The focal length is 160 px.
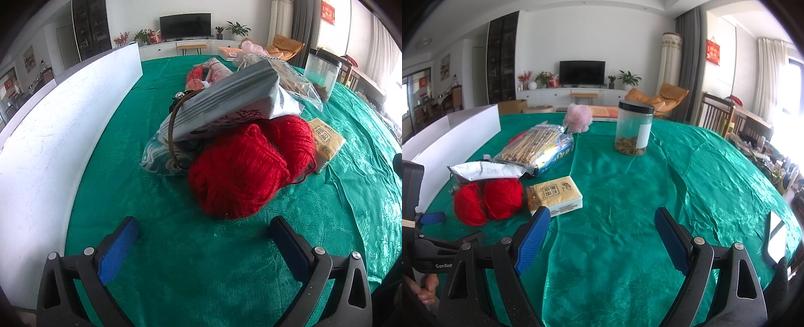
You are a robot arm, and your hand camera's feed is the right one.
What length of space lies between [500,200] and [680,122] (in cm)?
267.0

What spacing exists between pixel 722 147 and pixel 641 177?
441 millimetres

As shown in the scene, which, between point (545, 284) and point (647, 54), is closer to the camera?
point (545, 284)

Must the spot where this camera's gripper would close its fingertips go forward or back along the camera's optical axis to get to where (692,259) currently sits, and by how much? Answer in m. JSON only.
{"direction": "back", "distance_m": 0.072}

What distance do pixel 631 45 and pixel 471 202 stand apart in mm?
3095

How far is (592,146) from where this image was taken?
372mm

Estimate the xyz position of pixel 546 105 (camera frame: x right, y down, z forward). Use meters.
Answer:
(-1.020, -1.147, 2.626)

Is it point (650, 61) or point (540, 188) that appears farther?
point (650, 61)

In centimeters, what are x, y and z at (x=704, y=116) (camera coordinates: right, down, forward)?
(156.3, -76.4, 188.4)

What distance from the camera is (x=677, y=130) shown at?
1.792ft

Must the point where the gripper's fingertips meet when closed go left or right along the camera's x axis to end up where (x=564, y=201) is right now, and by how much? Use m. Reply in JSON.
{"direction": "left", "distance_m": 0.048}

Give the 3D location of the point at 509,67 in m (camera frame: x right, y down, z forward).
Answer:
(-1.799, -1.962, 2.202)

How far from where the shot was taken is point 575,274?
0.133m

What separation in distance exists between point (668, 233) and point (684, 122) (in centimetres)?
262.4

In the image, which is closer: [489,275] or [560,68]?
[489,275]

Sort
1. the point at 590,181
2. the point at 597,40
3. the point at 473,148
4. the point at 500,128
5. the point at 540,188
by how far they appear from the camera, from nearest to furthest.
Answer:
the point at 540,188 → the point at 590,181 → the point at 473,148 → the point at 500,128 → the point at 597,40

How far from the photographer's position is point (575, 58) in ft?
7.554

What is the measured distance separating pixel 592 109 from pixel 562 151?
14.29 inches

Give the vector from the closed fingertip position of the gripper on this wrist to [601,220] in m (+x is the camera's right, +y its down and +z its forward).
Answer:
(-0.001, 0.035, 0.069)

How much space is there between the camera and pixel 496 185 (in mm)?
164

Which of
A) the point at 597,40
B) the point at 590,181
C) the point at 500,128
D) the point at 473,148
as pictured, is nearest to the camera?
the point at 590,181

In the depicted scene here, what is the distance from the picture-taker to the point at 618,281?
0.421 ft

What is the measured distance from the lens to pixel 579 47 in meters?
2.183

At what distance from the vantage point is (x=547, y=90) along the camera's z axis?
2.487m

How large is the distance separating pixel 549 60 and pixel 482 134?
9.117 ft

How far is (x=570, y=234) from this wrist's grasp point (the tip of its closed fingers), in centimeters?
7.7

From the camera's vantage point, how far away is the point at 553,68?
238.9 centimetres
